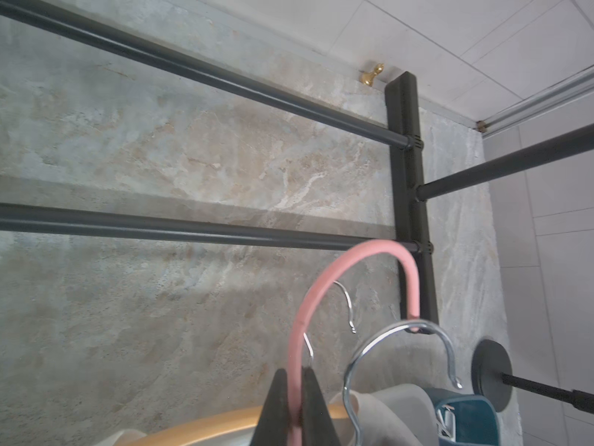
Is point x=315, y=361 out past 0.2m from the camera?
yes

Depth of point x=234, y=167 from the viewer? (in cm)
28.0cm

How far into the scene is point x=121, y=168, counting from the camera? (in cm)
22.9cm

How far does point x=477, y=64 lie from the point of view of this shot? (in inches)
16.7in

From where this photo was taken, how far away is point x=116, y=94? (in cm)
23.6cm

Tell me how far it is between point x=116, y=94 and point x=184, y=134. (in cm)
6.4cm

